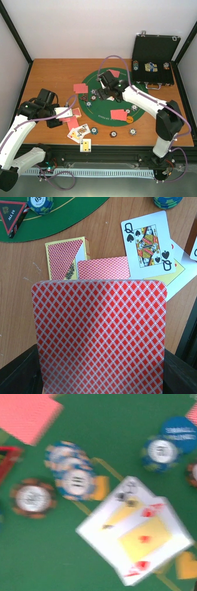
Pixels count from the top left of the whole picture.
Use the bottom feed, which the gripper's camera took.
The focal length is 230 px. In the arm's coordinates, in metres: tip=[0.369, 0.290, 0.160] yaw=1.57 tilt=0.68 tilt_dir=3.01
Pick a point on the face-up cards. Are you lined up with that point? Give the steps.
Face-up cards: at (134, 531)
Where the gripper would land, going straight down: (83, 569)
Offset right in the picture ≈ 0.055 m
Offset up in the picture ≈ 0.040 m
Picture right, in the arm's axes = (cos(yaw), sin(yaw)) = (cos(1.57), sin(1.57)) = (0.001, 1.000)
Picture up, in the arm's axes = (-sin(yaw), cos(yaw)) = (-1.000, 0.001)
Move = offset right × picture right + offset up × picture up = 0.055 × (0.001, 1.000) + 0.040 × (-1.000, 0.001) = (-0.040, 0.055) m
New position = tip + move = (0.369, 0.290) + (-0.040, 0.055) = (0.329, 0.345) m
Length of the move = √((-0.040)² + 0.055²) = 0.068 m
Lined up (within 0.02 m)? 0.068 ≥ 0.02, so no
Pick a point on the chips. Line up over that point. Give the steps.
Chips: at (73, 479)
Where the gripper would land, going straight down: (83, 569)
Offset right in the picture ≈ -0.012 m
Offset up in the picture ≈ 0.093 m
Picture right, in the arm's axes = (cos(yaw), sin(yaw)) = (cos(1.57), sin(1.57)) = (0.001, 1.000)
Picture up, in the arm's axes = (-sin(yaw), cos(yaw)) = (-1.000, 0.001)
Move = offset right × picture right + offset up × picture up = -0.012 × (0.001, 1.000) + 0.093 × (-1.000, 0.001) = (-0.093, -0.012) m
New position = tip + move = (0.369, 0.290) + (-0.093, -0.012) = (0.276, 0.278) m
Length of the move = √((-0.093)² + (-0.012)²) = 0.094 m
Already lined up (within 0.02 m)? 0.094 ≥ 0.02, so no
